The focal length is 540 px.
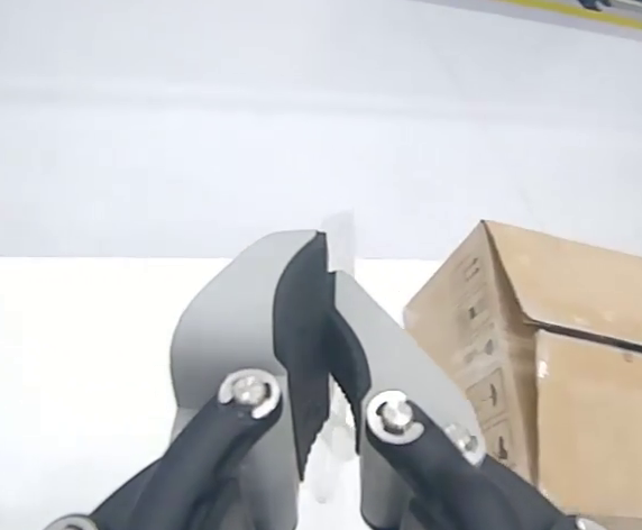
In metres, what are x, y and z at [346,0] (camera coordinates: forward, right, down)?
(2.059, 0.097, -1.016)

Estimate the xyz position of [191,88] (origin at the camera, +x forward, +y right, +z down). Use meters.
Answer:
(1.565, -0.378, -0.518)

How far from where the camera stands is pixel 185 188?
1362 millimetres

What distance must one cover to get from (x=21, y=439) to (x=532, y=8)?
9.022 feet

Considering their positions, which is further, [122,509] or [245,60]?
[245,60]

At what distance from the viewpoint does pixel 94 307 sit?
48.0 cm

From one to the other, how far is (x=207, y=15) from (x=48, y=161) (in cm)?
80.3

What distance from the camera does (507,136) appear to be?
1.888m

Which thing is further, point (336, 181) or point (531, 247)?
point (336, 181)

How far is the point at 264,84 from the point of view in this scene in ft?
5.452

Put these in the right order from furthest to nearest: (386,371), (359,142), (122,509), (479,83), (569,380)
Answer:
1. (479,83)
2. (359,142)
3. (569,380)
4. (386,371)
5. (122,509)

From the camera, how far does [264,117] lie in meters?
1.585

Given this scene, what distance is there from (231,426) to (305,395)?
2.9 cm

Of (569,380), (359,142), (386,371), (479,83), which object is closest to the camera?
(386,371)

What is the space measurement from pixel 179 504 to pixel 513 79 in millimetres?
2303

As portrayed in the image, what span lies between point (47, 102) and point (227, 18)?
0.696 m

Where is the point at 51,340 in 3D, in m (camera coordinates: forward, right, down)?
(0.453, -0.232, 0.065)

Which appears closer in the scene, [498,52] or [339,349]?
[339,349]

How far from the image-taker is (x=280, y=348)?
10.0cm

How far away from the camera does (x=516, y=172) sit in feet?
5.873

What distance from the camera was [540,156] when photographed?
6.168 feet

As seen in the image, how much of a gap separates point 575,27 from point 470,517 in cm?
294.3

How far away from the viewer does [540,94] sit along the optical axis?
6.887 feet
